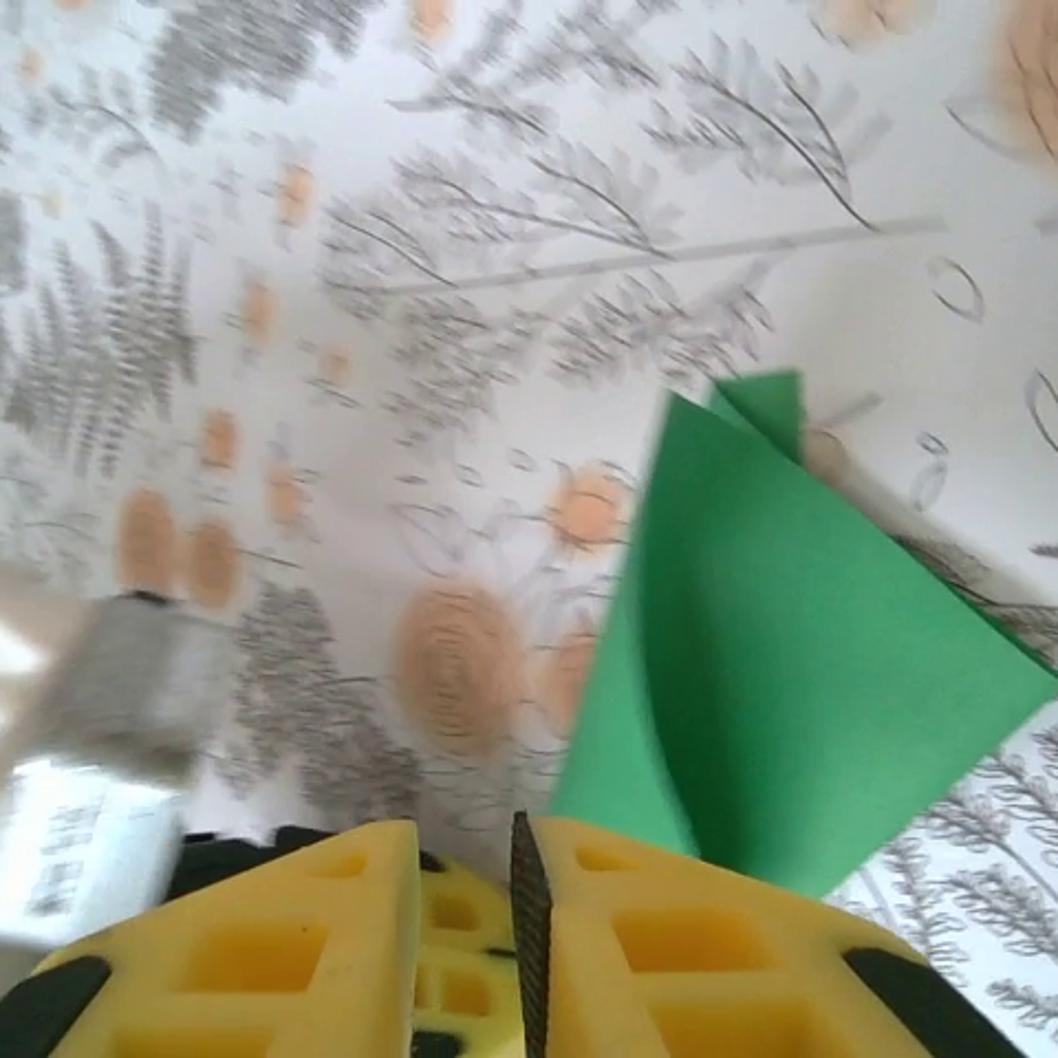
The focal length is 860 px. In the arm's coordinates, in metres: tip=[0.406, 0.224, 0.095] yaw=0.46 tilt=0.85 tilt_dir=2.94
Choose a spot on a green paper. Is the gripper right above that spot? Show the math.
Green paper: at (794, 688)
Spot straight below the gripper: (765, 737)
Error right in the image ≈ 0.005 m
Error up in the image ≈ 0.009 m
Image right, in the arm's axes = (cos(yaw), sin(yaw)) = (cos(0.46), sin(0.46)) = (0.896, 0.444)
Image up, in the arm's axes = (-sin(yaw), cos(yaw)) = (-0.444, 0.896)
Move = error right × image right + error up × image up = 0.005 × (0.896, 0.444) + 0.009 × (-0.444, 0.896) = (0.000, 0.010) m
Goal = tip + move = (0.406, 0.224) + (0.000, 0.010) = (0.406, 0.234) m
Length of the move = √(0.000² + 0.010²) = 0.010 m
Lined up (within 0.02 m)? 0.010 < 0.02, so yes
